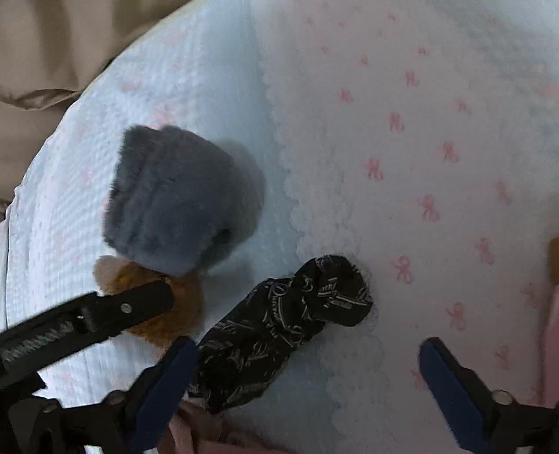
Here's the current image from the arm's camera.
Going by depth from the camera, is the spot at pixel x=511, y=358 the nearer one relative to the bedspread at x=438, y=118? yes
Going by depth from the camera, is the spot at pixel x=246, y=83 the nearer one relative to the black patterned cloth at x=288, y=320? no
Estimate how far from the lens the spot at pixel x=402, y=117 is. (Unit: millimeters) approximately 146 mm
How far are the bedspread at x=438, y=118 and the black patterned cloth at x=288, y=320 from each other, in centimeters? approximately 14.6 cm
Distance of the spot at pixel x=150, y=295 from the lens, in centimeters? approximately 12.7 cm
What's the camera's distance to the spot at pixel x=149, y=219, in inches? approximately 5.1 in
